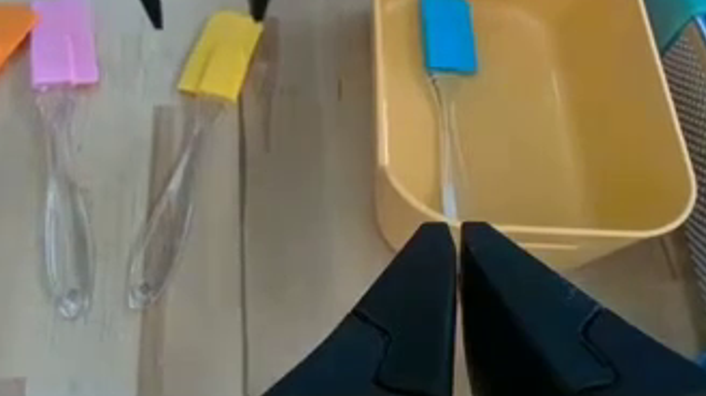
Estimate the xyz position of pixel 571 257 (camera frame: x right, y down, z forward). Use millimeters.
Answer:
(98, 26, 312)

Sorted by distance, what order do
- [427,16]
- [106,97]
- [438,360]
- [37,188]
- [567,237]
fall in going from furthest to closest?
[427,16] → [106,97] → [37,188] → [567,237] → [438,360]

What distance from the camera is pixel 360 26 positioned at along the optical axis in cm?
42.0

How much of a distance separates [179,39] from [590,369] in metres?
0.365

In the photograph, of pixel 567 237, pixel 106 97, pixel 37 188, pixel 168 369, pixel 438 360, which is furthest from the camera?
pixel 106 97

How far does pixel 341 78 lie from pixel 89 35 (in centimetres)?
13.7

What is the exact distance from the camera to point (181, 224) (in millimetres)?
346

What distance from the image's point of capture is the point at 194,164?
36.1 centimetres

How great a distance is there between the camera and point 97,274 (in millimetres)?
329

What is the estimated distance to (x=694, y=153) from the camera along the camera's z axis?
1.147ft

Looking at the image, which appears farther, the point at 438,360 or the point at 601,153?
the point at 601,153

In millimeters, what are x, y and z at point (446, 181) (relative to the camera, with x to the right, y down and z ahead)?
(51, -9, 376)

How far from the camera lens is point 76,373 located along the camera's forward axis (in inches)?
12.19

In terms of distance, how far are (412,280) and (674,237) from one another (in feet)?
1.139

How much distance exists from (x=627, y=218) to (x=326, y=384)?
326 millimetres

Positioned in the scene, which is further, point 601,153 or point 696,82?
point 601,153

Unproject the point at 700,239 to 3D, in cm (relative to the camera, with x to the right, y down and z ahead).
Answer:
(17.5, 2.1, 34.5)

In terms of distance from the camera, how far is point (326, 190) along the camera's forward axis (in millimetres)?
367

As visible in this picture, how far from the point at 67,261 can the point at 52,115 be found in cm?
8.0

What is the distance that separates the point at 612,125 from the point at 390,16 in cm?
14.6

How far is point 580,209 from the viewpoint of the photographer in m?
0.380

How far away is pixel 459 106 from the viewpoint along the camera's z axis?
0.401 meters

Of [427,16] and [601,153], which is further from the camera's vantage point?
[427,16]
